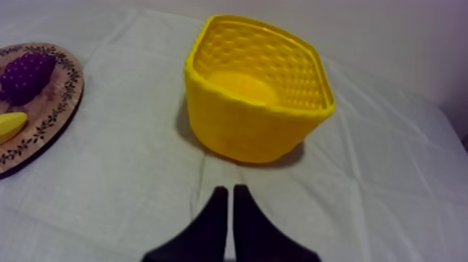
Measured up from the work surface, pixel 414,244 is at 0.000 m.
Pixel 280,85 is 0.017 m above the work surface.
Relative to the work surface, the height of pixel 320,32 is 0.055 m.
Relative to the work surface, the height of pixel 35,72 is 0.036 m.
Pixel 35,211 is 0.000 m above the work surface.
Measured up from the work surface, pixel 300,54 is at 0.081 m.
